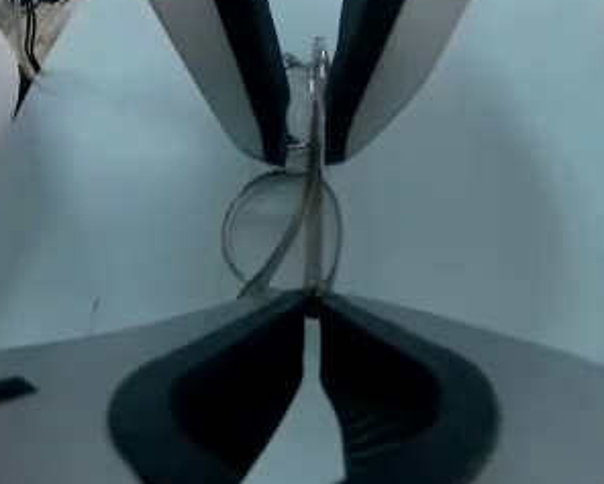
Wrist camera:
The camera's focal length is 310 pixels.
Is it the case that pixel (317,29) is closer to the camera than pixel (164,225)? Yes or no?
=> No
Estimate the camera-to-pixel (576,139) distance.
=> Depth: 0.150 meters.
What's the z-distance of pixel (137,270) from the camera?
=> 0.143 meters.
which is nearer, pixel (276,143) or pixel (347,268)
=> Pixel (276,143), I think.
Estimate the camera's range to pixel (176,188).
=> It's 0.153 meters away.
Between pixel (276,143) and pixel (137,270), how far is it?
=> Estimated: 0.092 meters.
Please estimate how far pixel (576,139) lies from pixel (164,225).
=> ~0.250 meters
